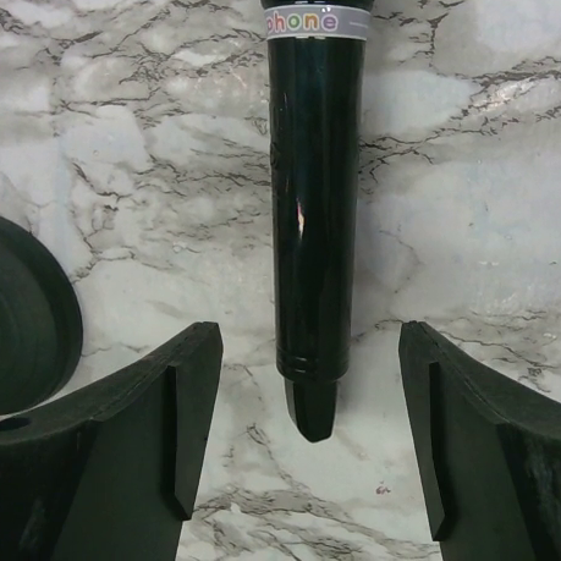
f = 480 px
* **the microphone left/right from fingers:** Right: 3 mm
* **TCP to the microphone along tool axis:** 78 mm
